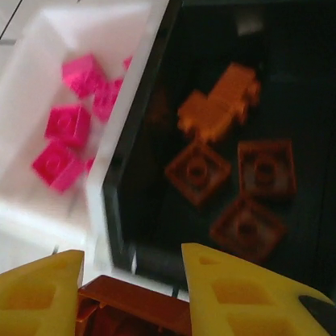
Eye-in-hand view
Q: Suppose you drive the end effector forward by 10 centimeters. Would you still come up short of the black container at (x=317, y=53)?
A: yes
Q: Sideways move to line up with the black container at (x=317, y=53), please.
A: right: 12.2 centimeters
